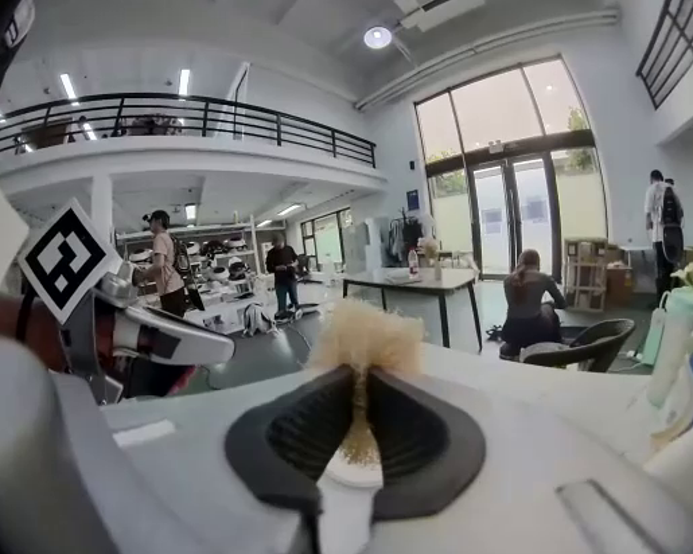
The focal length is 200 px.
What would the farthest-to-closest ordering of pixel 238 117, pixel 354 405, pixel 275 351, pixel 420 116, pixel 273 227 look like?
pixel 273 227
pixel 420 116
pixel 238 117
pixel 275 351
pixel 354 405

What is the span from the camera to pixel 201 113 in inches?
91.92

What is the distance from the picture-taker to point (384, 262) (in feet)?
16.169

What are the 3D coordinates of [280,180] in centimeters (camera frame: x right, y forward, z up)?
(-144.6, 401.8, 205.3)

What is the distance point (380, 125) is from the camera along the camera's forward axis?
458.2 centimetres

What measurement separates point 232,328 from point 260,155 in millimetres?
2834

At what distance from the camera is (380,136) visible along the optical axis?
466.7 cm

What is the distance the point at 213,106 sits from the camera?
246.5 cm

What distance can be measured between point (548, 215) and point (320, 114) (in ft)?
17.233

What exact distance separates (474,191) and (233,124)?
4859mm

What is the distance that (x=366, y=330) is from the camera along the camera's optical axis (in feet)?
0.375

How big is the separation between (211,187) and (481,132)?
5627mm

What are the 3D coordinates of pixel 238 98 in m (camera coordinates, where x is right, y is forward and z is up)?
(-2.192, 2.918, 3.443)

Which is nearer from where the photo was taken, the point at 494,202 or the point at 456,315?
the point at 456,315

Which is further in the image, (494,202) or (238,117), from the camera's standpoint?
(494,202)

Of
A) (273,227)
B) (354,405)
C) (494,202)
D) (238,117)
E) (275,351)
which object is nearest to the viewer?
(354,405)

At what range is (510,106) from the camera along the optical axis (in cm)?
252.4

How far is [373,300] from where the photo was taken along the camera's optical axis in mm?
3709

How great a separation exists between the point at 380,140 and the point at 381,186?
4.396 feet

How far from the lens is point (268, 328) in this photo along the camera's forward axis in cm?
291.5

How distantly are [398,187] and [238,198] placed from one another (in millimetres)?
3969

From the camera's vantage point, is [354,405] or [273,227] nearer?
[354,405]

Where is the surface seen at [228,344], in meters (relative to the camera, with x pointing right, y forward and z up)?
(-0.108, 0.169, -0.062)
